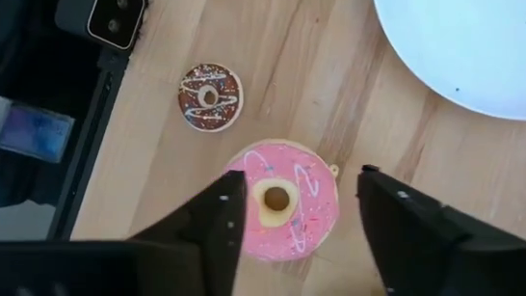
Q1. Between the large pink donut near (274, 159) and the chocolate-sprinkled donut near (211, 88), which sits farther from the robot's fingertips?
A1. chocolate-sprinkled donut

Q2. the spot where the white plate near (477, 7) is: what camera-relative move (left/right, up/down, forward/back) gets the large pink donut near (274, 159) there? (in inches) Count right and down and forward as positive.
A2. 5.5, -4.1, 0.5

